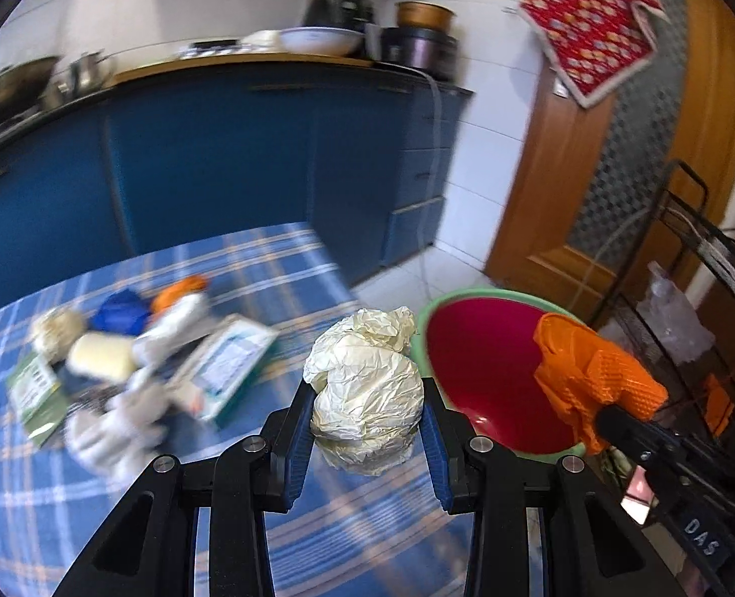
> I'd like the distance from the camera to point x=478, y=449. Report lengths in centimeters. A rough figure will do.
7
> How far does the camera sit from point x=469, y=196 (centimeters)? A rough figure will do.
127
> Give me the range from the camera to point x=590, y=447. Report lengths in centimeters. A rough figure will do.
12
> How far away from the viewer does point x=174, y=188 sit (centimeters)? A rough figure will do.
49
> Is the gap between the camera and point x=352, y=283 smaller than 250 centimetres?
yes
